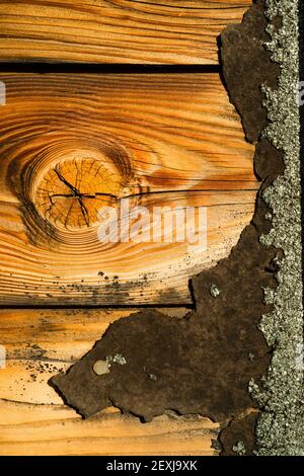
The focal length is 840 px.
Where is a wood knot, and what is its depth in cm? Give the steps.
Pixel: (77, 191)
Edge pixels: (36, 208), (119, 175)
Apparent size = √((119 − 36)² + (208 − 175)²) = 89 px
True size ≈ 4.3 cm
Depth = focal length × true size / apparent size = 840 × 4.3 / 89 = 40.6 cm
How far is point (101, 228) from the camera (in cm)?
41.3
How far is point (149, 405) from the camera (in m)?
0.413
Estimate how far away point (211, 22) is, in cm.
41.4
